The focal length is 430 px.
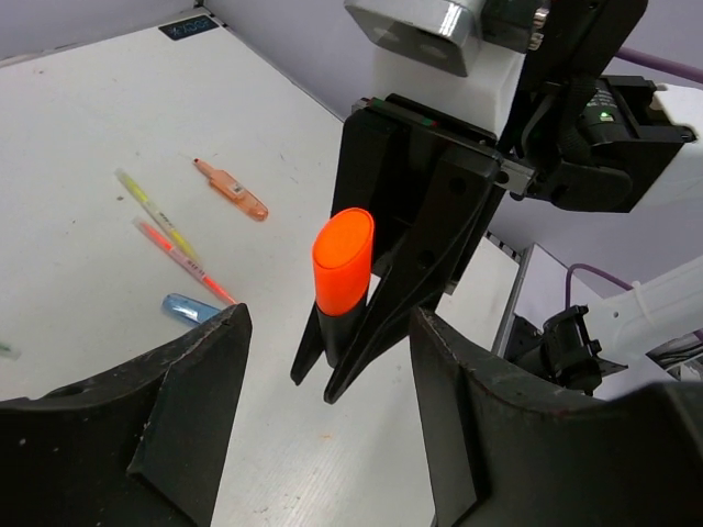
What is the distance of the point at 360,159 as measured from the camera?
17.5 cm

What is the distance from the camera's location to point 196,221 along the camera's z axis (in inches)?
19.97

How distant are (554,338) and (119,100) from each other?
0.62 metres

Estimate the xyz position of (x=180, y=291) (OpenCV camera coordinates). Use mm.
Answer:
(-172, 25, 455)

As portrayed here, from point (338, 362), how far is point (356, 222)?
77mm

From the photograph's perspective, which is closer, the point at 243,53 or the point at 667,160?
the point at 667,160

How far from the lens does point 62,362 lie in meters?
0.37

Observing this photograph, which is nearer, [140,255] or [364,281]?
[364,281]

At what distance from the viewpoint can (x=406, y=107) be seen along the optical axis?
17.9cm

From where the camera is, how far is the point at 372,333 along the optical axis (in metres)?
0.19

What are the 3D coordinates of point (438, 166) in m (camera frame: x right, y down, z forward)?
(0.036, -0.038, 0.162)

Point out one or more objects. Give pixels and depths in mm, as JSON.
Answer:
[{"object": "dark sticker", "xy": [188, 24], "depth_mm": 699}]

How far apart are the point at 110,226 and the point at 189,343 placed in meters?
0.41

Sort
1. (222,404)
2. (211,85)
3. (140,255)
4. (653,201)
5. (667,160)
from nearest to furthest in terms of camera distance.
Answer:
(222,404) → (667,160) → (653,201) → (140,255) → (211,85)

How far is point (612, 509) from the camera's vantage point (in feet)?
0.14

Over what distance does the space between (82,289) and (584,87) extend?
0.44m

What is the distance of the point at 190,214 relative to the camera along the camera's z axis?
0.51 m

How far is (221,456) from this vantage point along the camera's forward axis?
0.12 metres
